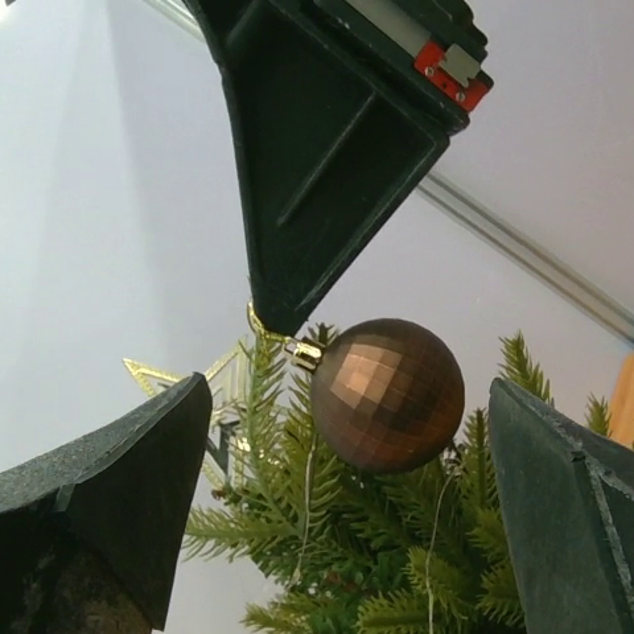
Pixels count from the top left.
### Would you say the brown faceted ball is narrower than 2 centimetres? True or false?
False

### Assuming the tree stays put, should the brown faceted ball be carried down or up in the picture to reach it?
Down

